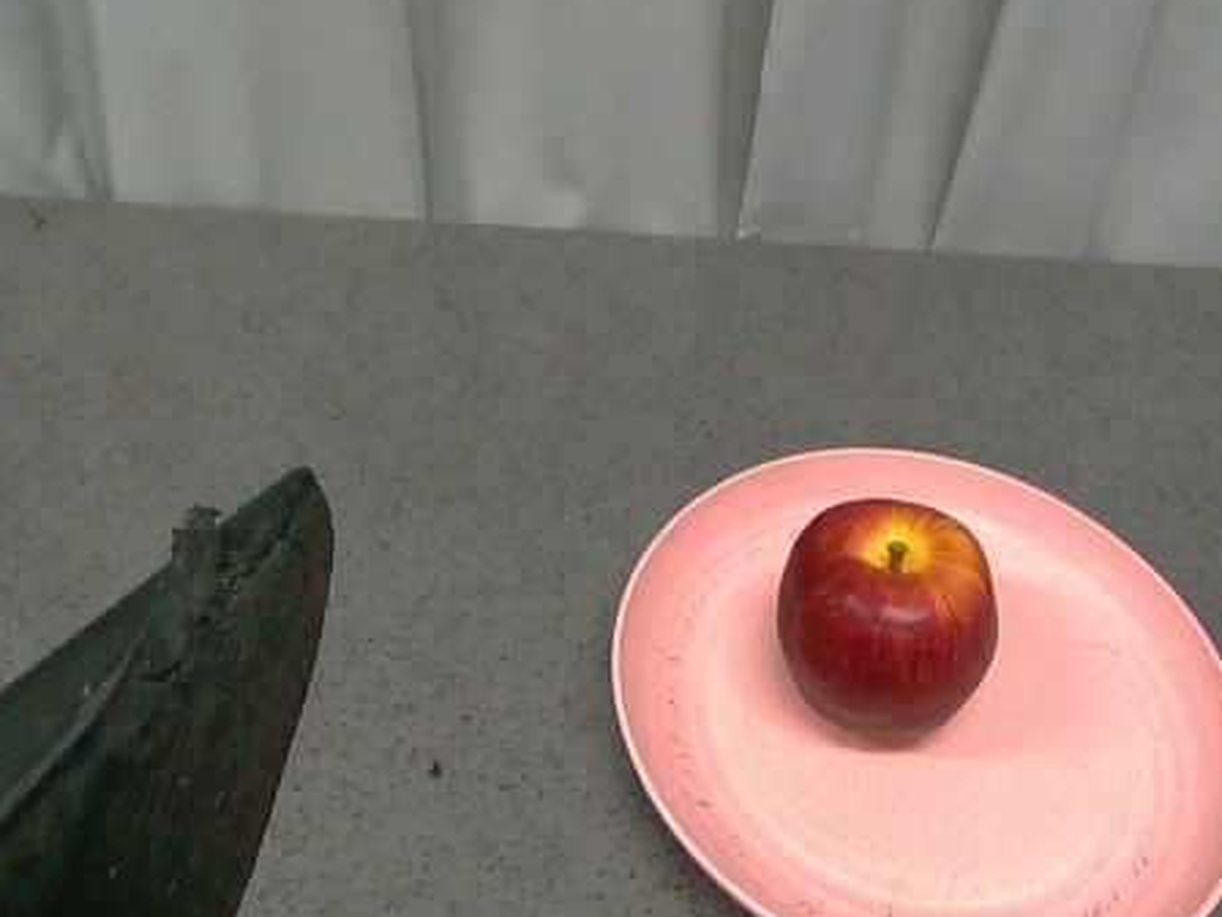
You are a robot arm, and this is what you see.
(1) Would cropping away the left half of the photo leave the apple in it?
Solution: yes
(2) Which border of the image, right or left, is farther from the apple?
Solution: left
